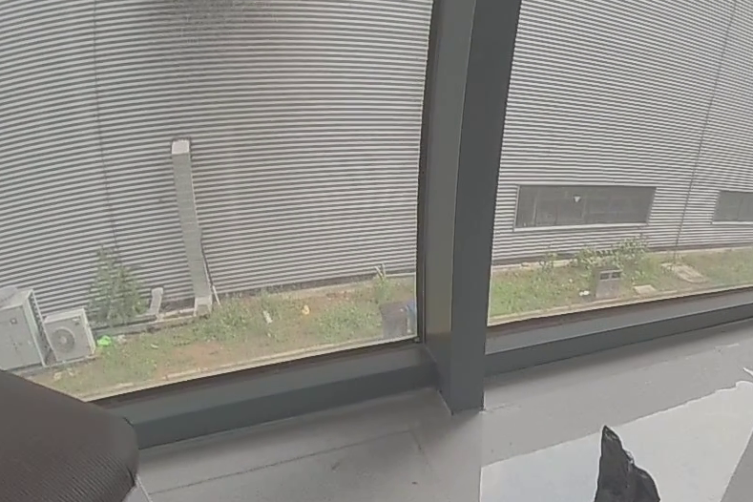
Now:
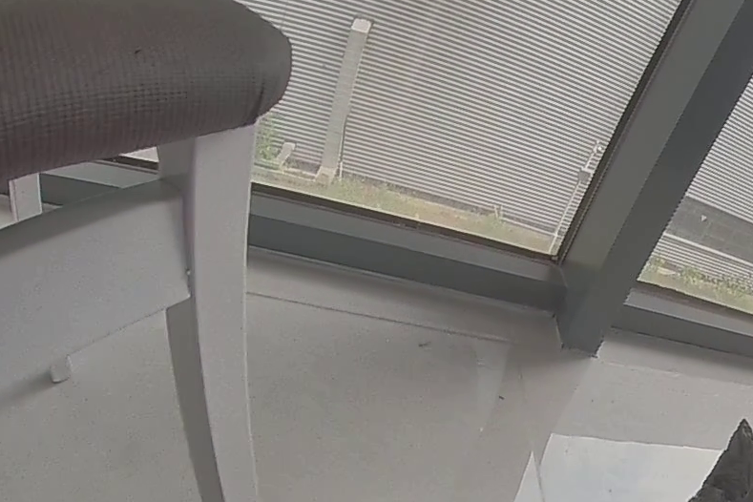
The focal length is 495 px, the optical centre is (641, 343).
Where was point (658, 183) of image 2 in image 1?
[464, 252]
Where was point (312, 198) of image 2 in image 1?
[190, 378]
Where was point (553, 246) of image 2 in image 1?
[412, 323]
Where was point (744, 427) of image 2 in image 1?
[606, 431]
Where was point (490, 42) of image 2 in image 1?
[276, 191]
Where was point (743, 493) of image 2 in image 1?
[626, 486]
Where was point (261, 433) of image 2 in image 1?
out of view
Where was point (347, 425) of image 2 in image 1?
out of view
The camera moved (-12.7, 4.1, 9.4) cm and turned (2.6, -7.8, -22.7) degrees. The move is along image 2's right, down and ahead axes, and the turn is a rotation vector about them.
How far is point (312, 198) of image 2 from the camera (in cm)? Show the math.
In image 1: (190, 378)
Lens distortion: too large to triangulate
Estimated depth ~ 66.0 cm
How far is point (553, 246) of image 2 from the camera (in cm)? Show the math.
In image 1: (412, 323)
Lens distortion: too large to triangulate
Estimated depth ~ 85.6 cm
